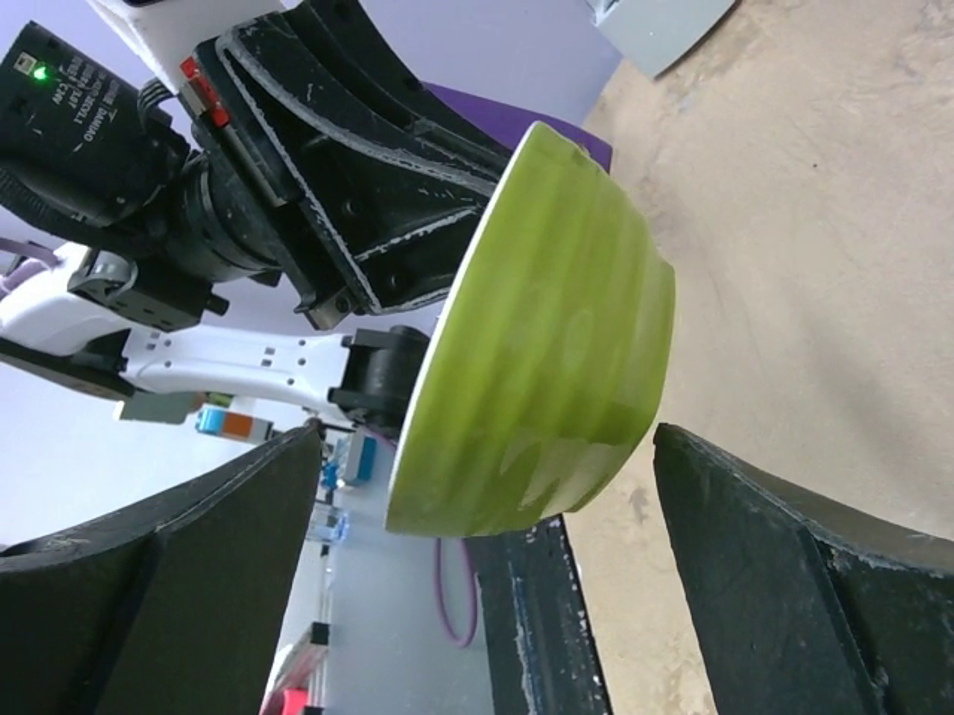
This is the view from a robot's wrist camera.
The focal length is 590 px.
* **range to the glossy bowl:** 11 cm.
